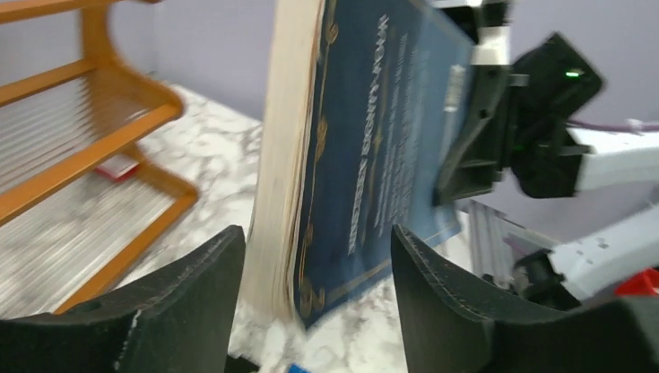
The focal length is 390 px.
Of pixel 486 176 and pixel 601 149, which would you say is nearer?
pixel 486 176

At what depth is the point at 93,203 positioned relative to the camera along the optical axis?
536mm

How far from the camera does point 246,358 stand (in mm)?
417

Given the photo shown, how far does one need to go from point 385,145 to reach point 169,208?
441 mm

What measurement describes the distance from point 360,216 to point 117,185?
509 mm

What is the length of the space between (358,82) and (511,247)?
75.2 cm

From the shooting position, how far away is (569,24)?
623 mm

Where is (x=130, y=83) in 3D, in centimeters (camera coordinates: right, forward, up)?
(-25.5, 49.8, 13.2)

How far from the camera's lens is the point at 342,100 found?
15.2cm

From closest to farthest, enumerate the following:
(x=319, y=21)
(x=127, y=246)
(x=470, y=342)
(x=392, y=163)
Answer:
(x=470, y=342) → (x=319, y=21) → (x=392, y=163) → (x=127, y=246)

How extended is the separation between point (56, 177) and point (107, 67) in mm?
197

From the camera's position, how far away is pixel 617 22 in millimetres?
608

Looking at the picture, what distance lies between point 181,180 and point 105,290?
186mm

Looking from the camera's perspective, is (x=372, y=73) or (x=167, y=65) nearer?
(x=372, y=73)

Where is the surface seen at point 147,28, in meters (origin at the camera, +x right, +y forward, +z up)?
(-0.357, 0.762, 0.311)

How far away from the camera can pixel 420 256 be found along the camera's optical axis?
4.24 inches

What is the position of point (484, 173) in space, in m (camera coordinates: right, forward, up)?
(0.126, 0.313, 0.011)

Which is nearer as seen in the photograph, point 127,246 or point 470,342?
point 470,342

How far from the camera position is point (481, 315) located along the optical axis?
0.065 m

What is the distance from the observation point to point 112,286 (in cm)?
46.3

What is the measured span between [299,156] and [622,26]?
717 millimetres

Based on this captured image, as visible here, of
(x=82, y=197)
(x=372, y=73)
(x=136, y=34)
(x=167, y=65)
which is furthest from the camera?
(x=167, y=65)

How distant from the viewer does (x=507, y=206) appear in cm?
86.0
